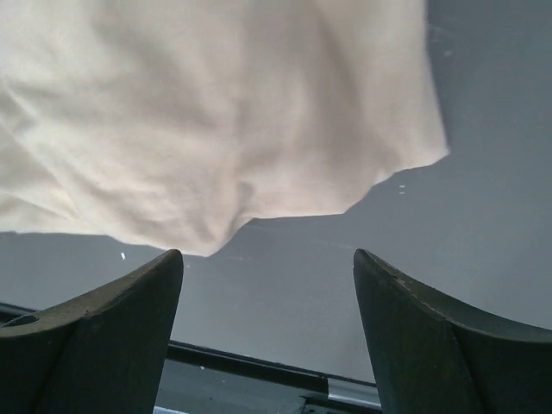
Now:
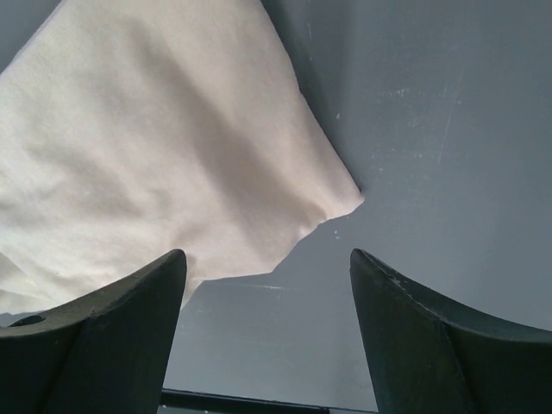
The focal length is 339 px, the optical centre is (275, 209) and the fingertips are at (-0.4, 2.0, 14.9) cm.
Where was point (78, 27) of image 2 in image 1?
out of view
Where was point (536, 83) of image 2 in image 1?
out of view
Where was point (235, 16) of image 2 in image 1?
out of view
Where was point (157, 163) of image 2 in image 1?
[249, 67]
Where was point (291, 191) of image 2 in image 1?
[379, 129]
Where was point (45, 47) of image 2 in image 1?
out of view
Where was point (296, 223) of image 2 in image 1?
[377, 165]
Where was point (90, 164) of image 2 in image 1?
[163, 57]
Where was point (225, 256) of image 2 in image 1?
[291, 191]
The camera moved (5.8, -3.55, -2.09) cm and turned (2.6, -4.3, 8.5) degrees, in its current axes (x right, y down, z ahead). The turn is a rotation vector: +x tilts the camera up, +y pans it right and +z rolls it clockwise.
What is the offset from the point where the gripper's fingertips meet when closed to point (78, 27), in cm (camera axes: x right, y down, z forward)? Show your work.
Same point in image 1: out of view, so can't triangulate
Depth by eye ≈ 17.5 cm
Right of the camera ≈ -10.3 cm
Down from the camera ≈ -9.6 cm
From the fingertips = (right, down, depth) − fingertips = (-10.3, -9.6, 17.5) − (-0.4, 2.0, 14.9) = (-9.9, -11.6, 2.6) cm
Between the fingers? no
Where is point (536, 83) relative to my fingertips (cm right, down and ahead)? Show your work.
Same point in image 1: out of view, so can't triangulate
Depth by eye ≈ 17.5 cm
Right of the camera ≈ 13.6 cm
Down from the camera ≈ -6.6 cm
From the fingertips = (right, down, depth) − fingertips = (13.6, -6.6, 17.5) − (-0.4, 2.0, 14.9) = (14.0, -8.6, 2.6) cm
Between the fingers? no
